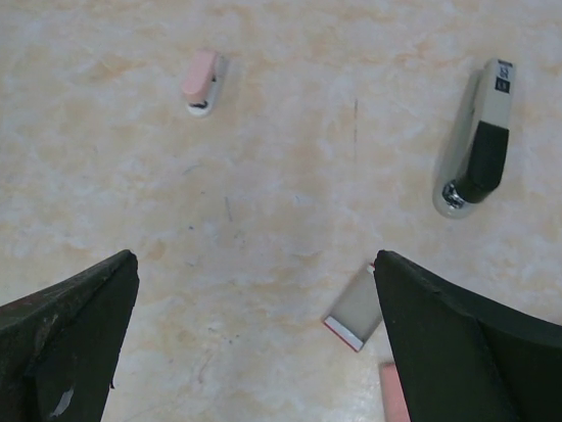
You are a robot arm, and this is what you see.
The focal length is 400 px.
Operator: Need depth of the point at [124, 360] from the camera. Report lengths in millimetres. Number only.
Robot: 348
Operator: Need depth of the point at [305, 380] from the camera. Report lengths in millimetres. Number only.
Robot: 340
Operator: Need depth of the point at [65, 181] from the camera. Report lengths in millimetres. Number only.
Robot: 390
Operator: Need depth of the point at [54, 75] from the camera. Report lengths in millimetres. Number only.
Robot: 419
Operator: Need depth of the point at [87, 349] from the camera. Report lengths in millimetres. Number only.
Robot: 104
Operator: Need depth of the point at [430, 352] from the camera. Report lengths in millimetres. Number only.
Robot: 104
